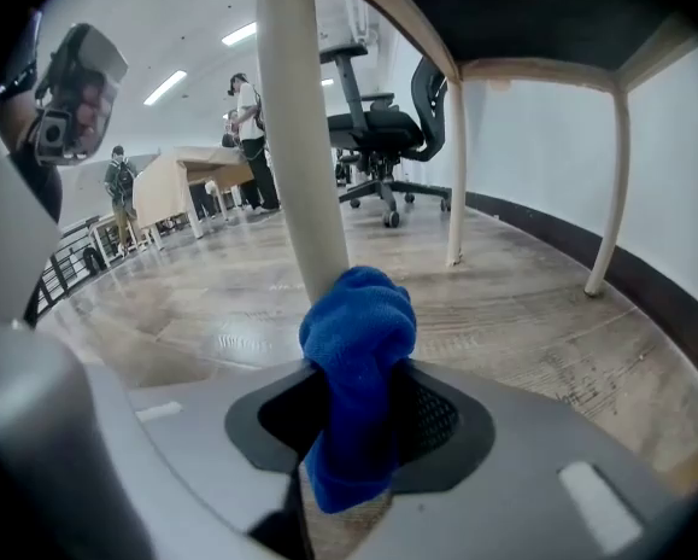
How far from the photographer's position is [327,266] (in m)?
0.105

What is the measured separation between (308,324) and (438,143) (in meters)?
0.878

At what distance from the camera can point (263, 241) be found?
0.752 meters

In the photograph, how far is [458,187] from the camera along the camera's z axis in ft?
0.935

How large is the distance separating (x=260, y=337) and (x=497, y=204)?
923mm

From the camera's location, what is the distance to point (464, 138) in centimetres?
23.7

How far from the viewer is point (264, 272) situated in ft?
1.541

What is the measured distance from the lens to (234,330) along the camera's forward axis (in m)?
0.282

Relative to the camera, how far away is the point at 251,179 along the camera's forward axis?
2.059m

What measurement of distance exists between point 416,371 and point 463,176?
13.95 inches

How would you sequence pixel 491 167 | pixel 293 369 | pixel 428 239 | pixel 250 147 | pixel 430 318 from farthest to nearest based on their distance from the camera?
1. pixel 250 147
2. pixel 491 167
3. pixel 428 239
4. pixel 430 318
5. pixel 293 369

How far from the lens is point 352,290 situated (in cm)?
9.6

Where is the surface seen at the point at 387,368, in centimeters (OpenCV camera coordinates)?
(2.0, 4.7, 9.1)

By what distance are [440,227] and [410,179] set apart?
2.141 m

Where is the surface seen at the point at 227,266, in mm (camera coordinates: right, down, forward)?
(-416, -44, 565)

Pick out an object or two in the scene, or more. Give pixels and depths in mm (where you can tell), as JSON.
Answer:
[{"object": "black office chair", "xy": [381, 126], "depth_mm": 559}, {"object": "blue cloth", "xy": [357, 319], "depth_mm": 85}, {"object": "desk", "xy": [195, 167]}, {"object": "white wall", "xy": [688, 150]}]

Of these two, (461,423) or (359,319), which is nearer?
(461,423)

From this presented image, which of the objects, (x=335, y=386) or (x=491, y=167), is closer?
(x=335, y=386)
